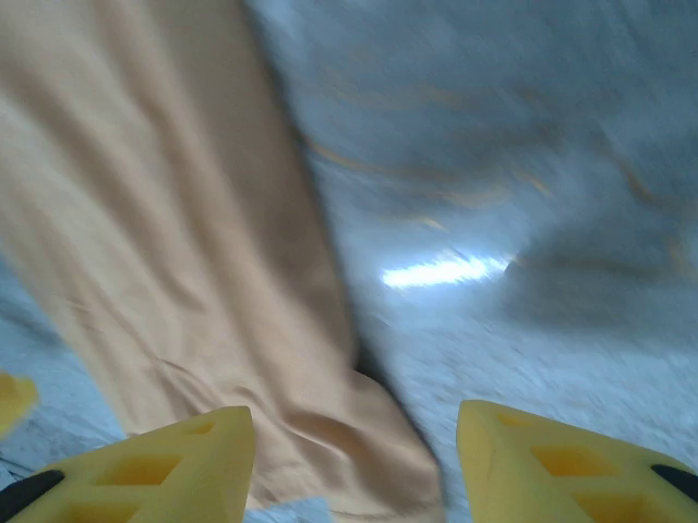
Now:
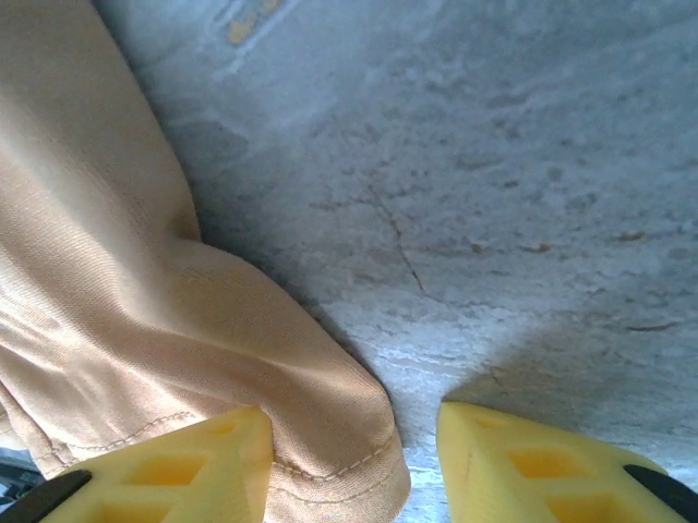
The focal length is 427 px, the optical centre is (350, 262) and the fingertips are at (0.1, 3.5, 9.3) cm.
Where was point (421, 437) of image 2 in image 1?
[461, 501]
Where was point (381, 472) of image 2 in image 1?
[425, 518]
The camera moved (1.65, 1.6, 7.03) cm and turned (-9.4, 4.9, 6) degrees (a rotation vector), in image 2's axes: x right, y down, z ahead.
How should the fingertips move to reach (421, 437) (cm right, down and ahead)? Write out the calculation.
Same point in image 1: (461, 501)
Lens distortion: small, but the parallax is too slight for a reliable depth
Estimated depth ~ 10.1 cm
Right of the camera = (x - centre x) * depth / focal length = (421 - 350) * 10.1 / 427 = 1.7 cm
Down from the camera = (y - centre y) * depth / focal length = (437 - 262) * 10.1 / 427 = 4.1 cm
Offset = (right, down, depth) - fingertips = (1.7, 4.1, 10.1) - (0.1, 3.5, 9.3) = (1.6, 0.6, 0.8) cm
Between the fingers? yes
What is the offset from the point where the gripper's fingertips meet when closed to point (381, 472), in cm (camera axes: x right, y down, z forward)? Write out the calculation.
Same point in image 1: (425, 518)
Lens distortion: small
Corrected for the turn = (425, 518) rotated by (9.4, -4.9, -6) degrees = (404, 422)
Disparity in y = 422 - 472 = -50 px
Pixels from centre = 422 - 262 = 160 px
Depth = (focal length * move down - pixels from centre * move ahead) / disparity = (427 * 1.6 - 160 * 7.03) / (-50) = (683.2 - 1124.8) / (-50) = -441.6 / (-50) = 8.8 cm
Right of the camera = (x - centre x) * depth / focal length = (381 - 350) * 8.8 / 427 = 0.6 cm
Down from the camera = (y - centre y) * depth / focal length = (472 - 262) * 8.8 / 427 = 4.3 cm
Offset = (right, down, depth) - fingertips = (0.6, 4.3, 8.8) - (0.1, 3.5, 9.3) = (0.5, 0.8, -0.5) cm
Between the fingers? yes
